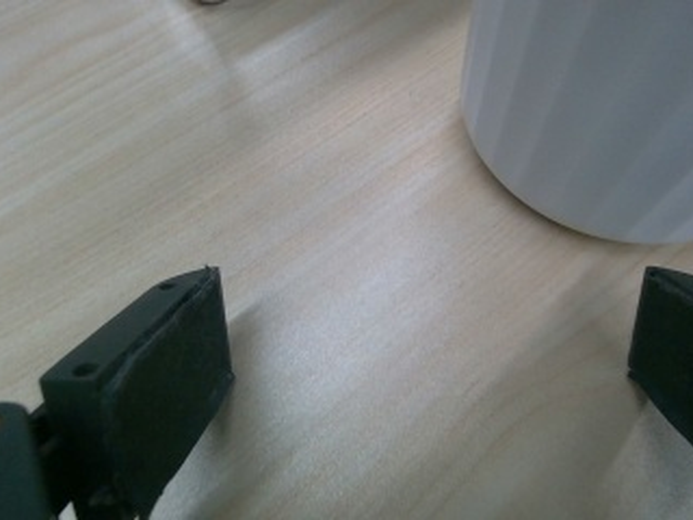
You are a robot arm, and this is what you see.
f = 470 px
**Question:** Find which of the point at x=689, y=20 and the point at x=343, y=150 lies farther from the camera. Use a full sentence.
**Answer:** Of the point at x=689, y=20 and the point at x=343, y=150, the camera is farther from the point at x=343, y=150.

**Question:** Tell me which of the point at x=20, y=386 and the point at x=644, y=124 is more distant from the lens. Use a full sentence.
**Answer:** Ranking the point at x=20, y=386 and the point at x=644, y=124 by depth, the farther comes out as the point at x=20, y=386.

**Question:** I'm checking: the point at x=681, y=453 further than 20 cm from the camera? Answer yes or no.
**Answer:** No

